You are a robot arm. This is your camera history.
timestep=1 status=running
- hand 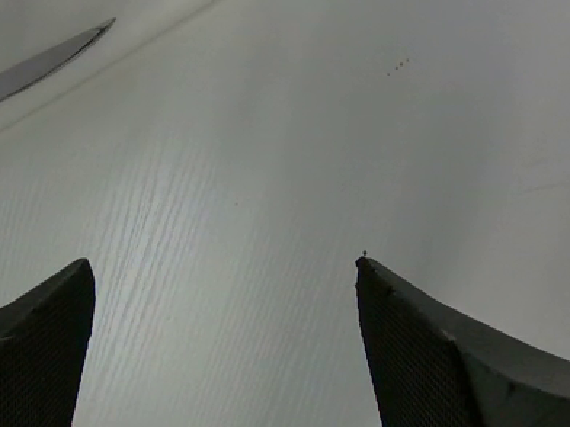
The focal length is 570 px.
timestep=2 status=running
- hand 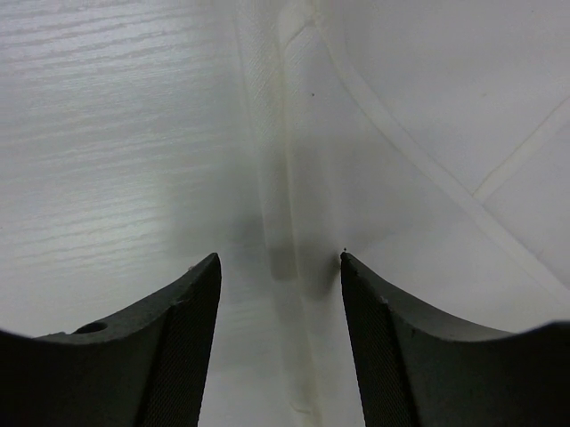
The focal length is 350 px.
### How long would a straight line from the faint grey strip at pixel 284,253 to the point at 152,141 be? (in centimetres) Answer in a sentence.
My estimate is 7.5 cm.

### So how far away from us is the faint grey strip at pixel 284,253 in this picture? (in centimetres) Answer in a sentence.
It's about 16.3 cm away.

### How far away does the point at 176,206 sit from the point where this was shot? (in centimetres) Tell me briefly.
Roughly 14.9 cm from the viewpoint.

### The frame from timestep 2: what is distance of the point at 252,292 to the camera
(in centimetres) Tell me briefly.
Estimated at 16.7 cm.

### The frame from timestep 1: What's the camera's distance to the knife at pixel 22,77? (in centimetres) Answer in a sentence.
It's 34.5 cm away.

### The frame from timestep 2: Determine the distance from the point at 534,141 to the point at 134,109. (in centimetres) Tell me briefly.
About 18.5 cm, straight-line.

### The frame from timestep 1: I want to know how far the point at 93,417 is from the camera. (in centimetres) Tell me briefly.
34.1 cm.

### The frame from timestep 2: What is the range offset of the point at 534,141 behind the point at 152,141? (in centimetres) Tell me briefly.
3.0 cm, approximately.

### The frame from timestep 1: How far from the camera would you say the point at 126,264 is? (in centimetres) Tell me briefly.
33.6 cm from the camera.

